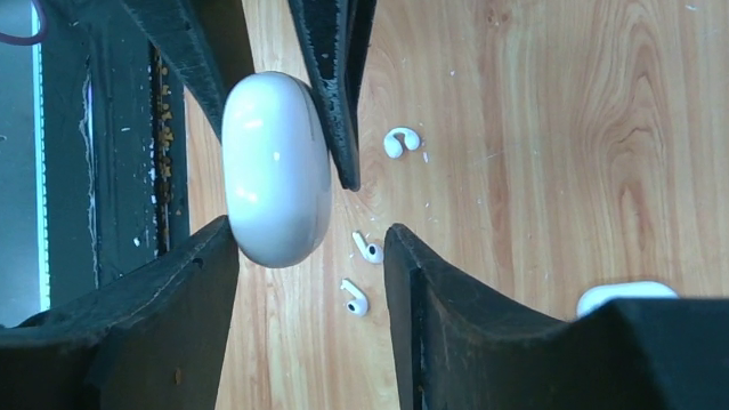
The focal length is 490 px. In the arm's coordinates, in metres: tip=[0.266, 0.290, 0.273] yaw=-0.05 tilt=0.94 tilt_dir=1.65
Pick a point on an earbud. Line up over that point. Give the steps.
Earbud: at (413, 142)
Going straight down, the gripper lands at: (309, 230)
Gap right in the picture ≈ 0.026 m
Gap up in the picture ≈ 0.052 m
Picture right, in the arm's axes = (cos(yaw), sin(yaw)) = (cos(-0.05), sin(-0.05)) = (0.999, -0.050)
Picture up, in the arm's axes = (-sin(yaw), cos(yaw)) = (0.050, 0.999)
Move = gap right × picture right + gap up × picture up = 0.026 × (0.999, -0.050) + 0.052 × (0.050, 0.999) = (0.029, 0.051) m
Target = tip + move = (0.266, 0.290) + (0.029, 0.051) = (0.295, 0.341) m
Distance to move = √(0.029² + 0.051²) = 0.059 m
Lined up already (within 0.02 m)? 0.059 ≥ 0.02, so no
